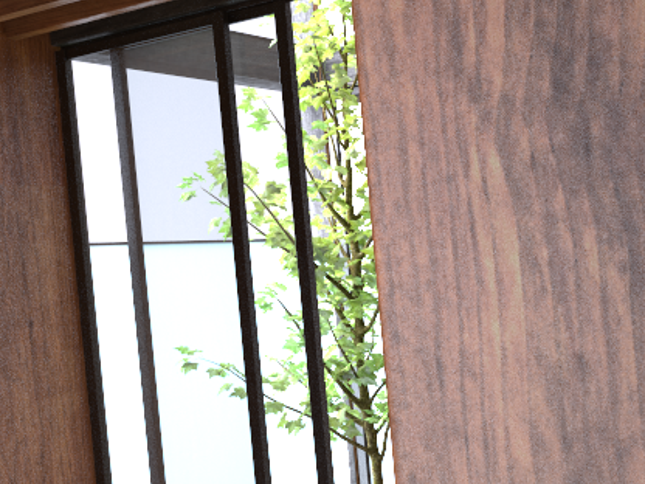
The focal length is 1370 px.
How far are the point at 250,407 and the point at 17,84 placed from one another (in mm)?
1465

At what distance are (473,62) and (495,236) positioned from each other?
4 cm

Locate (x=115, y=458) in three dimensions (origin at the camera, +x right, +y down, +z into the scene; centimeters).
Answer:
(-79, 82, 515)

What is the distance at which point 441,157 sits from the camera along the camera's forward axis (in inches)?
11.7

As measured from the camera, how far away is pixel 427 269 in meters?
0.30

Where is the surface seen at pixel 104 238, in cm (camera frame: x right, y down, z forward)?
(-82, -2, 515)

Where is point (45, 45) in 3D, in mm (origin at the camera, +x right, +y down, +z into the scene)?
(-1048, -743, 5199)

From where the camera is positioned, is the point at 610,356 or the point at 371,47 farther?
the point at 371,47

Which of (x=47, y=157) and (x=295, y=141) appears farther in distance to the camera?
(x=47, y=157)

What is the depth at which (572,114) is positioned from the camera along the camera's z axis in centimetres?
28

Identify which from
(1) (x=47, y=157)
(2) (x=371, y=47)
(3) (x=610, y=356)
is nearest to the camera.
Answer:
(3) (x=610, y=356)

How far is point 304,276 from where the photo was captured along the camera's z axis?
4768mm

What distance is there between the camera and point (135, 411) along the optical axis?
201 inches

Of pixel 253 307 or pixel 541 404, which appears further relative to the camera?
pixel 253 307

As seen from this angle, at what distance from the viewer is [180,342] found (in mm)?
4987

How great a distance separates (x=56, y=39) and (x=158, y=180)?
0.71 meters

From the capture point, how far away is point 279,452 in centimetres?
484

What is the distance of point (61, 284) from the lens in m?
5.12

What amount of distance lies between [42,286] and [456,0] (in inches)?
191

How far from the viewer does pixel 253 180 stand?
488cm

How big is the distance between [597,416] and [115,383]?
4955 mm

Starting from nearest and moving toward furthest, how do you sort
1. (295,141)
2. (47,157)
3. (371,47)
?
(371,47) → (295,141) → (47,157)

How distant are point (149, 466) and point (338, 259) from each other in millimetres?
1195
